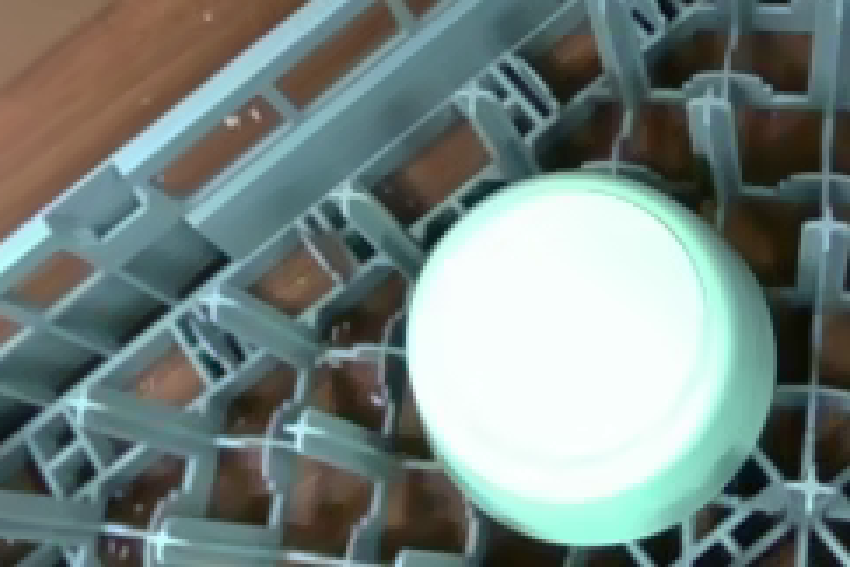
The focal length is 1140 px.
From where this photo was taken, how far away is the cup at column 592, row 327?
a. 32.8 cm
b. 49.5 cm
a. 32.8 cm
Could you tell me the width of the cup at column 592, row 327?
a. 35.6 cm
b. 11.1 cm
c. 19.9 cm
b. 11.1 cm
